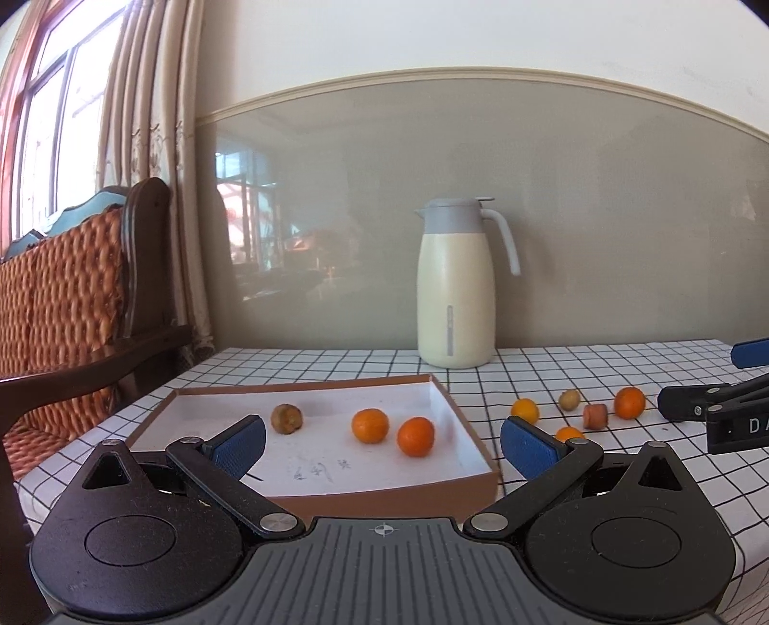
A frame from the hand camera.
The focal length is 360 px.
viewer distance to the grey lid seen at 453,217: 53 cm.
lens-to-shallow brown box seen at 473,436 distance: 30 cm.
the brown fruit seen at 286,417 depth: 39 cm.
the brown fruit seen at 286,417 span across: 4 cm.
